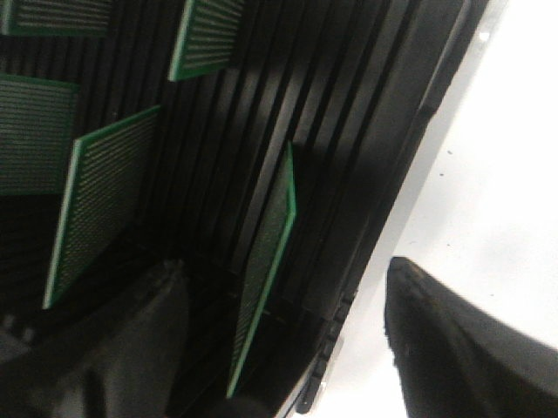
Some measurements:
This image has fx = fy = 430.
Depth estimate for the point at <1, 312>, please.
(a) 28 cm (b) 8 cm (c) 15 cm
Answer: (c) 15 cm
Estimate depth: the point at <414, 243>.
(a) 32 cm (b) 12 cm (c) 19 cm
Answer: (c) 19 cm
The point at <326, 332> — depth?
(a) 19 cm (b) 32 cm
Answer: (a) 19 cm
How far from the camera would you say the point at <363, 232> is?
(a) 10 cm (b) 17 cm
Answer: (b) 17 cm
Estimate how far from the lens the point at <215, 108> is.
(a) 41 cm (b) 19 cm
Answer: (b) 19 cm
